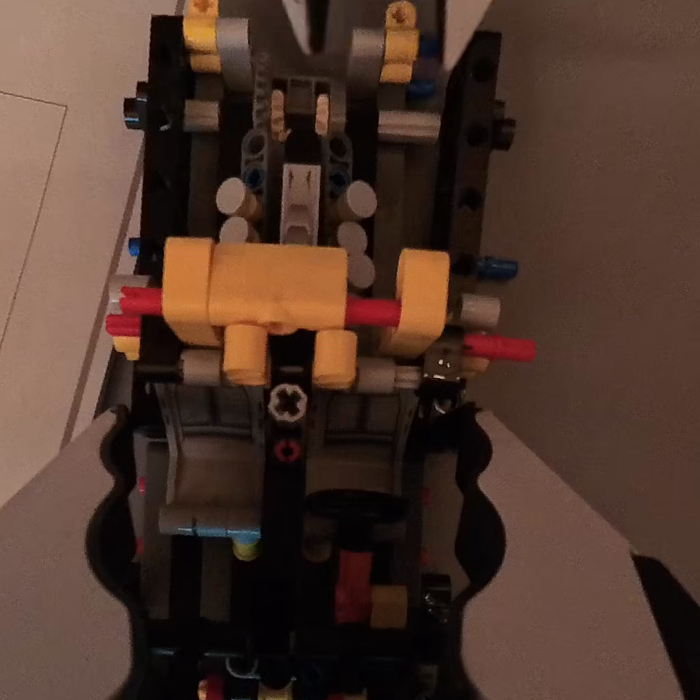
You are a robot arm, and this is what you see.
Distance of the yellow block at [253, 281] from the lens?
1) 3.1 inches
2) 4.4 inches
2) 4.4 inches
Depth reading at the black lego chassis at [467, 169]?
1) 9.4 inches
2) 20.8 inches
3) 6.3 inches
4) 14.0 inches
3) 6.3 inches
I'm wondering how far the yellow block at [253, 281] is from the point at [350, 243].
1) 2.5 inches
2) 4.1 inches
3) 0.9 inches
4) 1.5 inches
4) 1.5 inches
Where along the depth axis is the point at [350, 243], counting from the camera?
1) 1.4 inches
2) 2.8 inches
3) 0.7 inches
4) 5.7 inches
4) 5.7 inches
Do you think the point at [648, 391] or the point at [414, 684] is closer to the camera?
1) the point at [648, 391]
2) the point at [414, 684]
2) the point at [414, 684]
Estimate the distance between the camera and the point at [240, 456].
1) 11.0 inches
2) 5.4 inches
2) 5.4 inches
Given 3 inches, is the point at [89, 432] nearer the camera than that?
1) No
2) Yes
1) No
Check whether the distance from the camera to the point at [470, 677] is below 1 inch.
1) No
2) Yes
1) No
